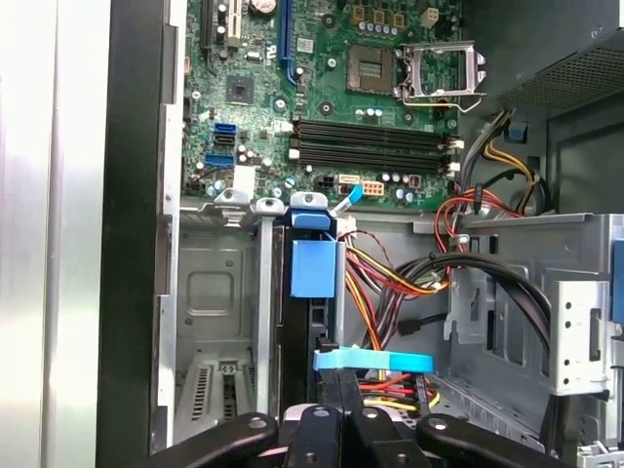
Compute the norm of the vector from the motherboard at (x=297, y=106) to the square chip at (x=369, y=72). 7.1 cm
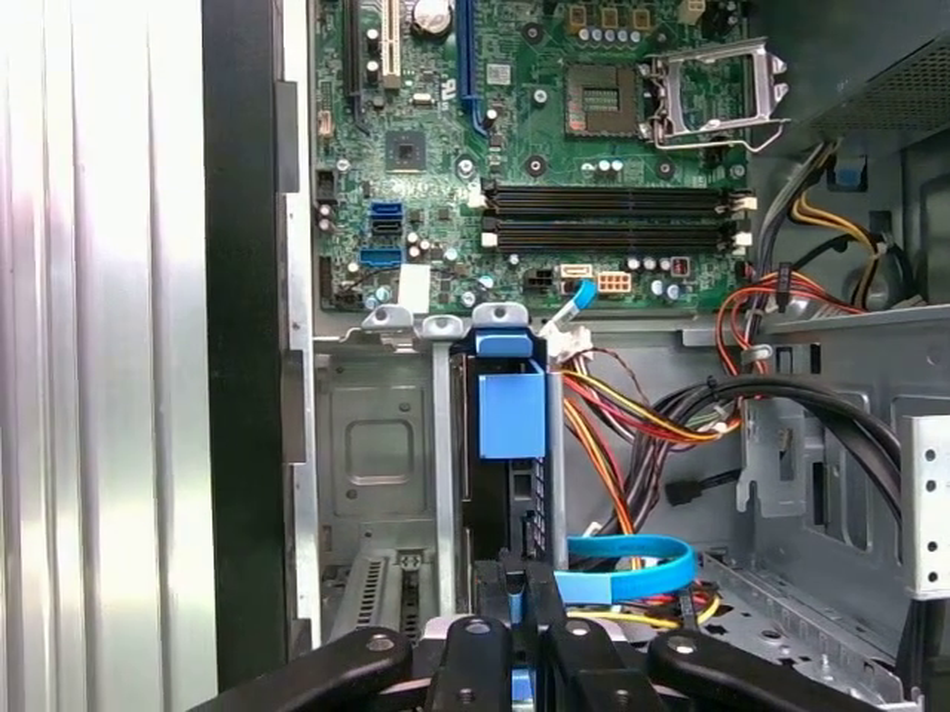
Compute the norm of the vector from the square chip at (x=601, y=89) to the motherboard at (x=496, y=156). 7.1 cm
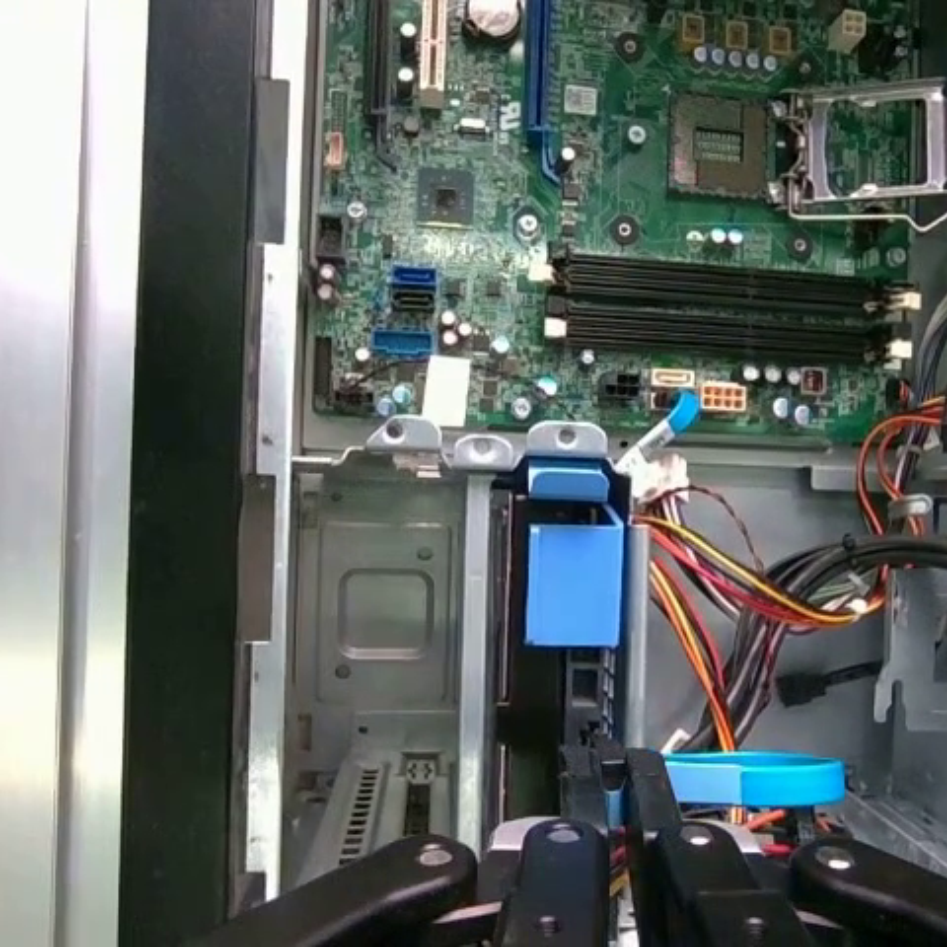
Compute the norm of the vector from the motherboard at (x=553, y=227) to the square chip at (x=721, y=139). 7.9 cm
